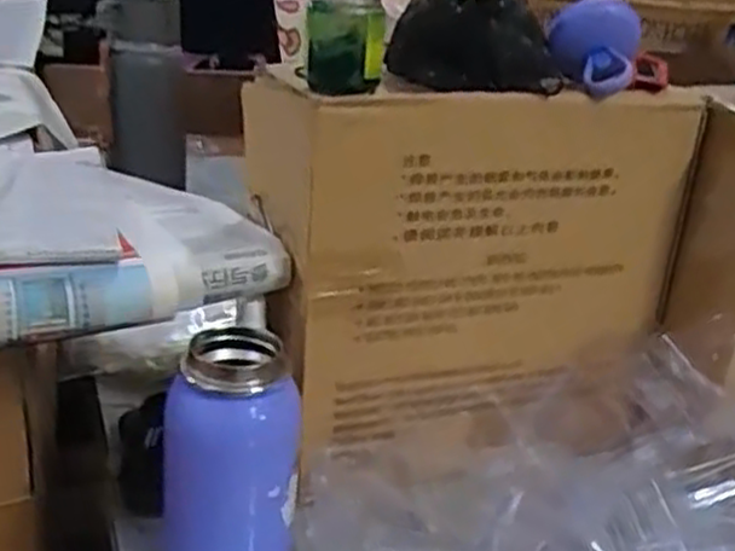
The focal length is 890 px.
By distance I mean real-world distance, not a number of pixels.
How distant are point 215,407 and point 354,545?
0.466 feet

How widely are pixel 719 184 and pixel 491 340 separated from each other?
0.192 m

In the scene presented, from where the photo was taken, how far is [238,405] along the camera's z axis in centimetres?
46.7

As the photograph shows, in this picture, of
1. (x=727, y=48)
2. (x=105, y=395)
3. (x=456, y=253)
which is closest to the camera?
(x=456, y=253)

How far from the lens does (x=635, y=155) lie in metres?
0.588

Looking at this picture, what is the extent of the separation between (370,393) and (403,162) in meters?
0.155

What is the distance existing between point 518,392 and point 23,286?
0.337m

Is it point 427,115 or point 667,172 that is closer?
point 427,115

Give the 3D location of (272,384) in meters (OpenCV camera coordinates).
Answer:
(-0.050, 0.058, 0.473)

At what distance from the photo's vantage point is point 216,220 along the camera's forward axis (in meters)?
0.610

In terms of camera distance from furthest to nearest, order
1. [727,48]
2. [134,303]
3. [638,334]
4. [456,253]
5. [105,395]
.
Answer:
[727,48], [105,395], [638,334], [456,253], [134,303]

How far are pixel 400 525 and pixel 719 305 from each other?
10.39 inches

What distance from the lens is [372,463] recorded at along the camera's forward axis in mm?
589

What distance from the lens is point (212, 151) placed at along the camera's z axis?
56.40 inches

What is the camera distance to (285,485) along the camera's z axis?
496 millimetres

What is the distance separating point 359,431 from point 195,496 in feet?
0.427

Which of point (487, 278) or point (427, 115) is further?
point (487, 278)

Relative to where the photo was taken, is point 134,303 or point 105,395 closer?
point 134,303

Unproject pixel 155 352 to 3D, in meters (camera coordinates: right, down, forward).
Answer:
(-0.172, 0.063, 0.734)

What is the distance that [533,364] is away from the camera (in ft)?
2.057

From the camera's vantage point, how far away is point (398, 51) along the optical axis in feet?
1.917

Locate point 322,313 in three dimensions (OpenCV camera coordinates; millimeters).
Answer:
(-27, 24, 551)

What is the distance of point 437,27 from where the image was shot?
0.552m
